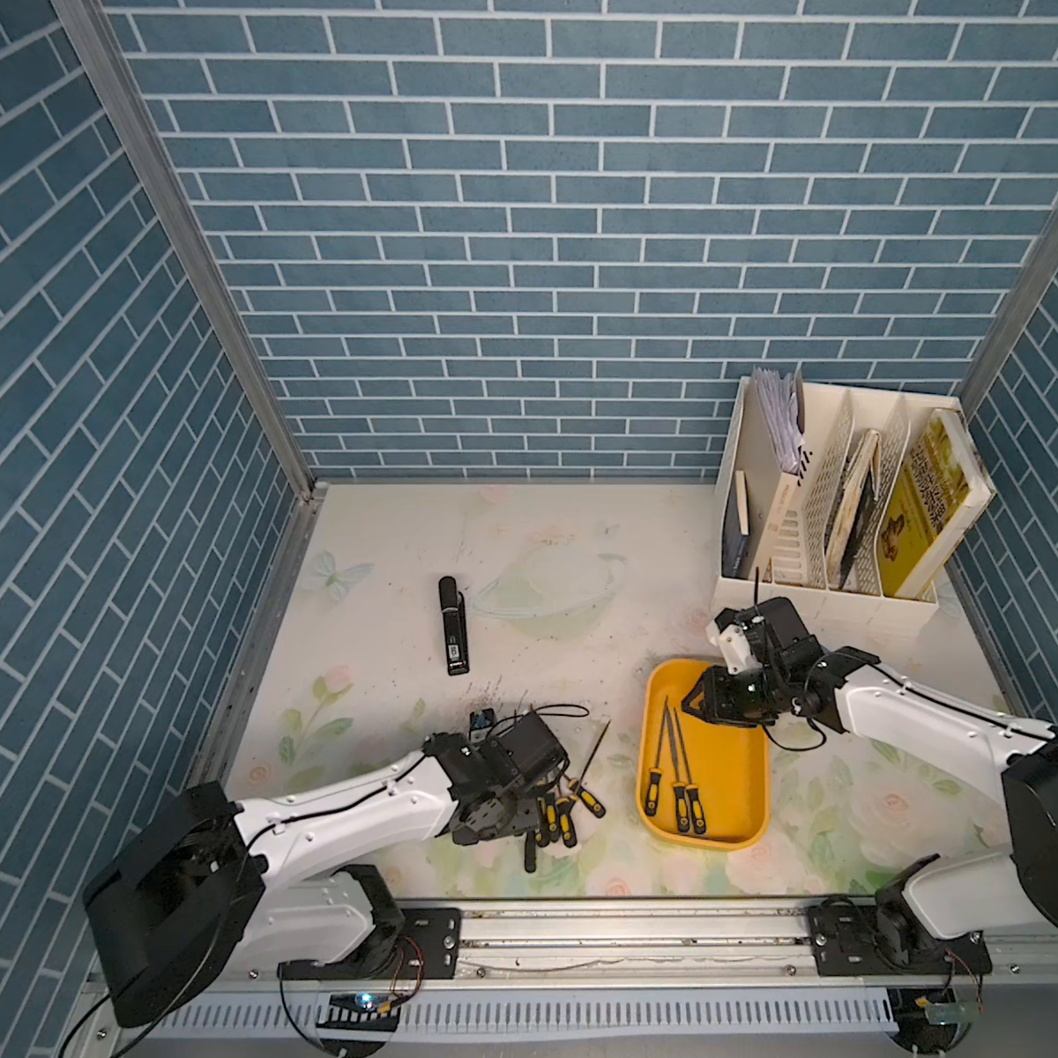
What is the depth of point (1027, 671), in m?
0.989
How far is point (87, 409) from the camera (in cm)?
72.9
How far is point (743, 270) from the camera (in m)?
0.950
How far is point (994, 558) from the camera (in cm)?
107.2
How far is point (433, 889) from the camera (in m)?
0.794
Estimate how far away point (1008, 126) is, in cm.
80.9
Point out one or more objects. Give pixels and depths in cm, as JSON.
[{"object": "yellow cover book", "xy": [946, 493], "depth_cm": 90.1}, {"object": "old black cover book", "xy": [847, 540], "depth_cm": 103.5}, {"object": "purple striped papers", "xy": [780, 393], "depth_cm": 93.6}]
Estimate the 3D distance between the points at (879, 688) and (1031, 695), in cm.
56.5
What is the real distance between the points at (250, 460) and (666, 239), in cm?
76.1
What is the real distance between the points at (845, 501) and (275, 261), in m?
0.897
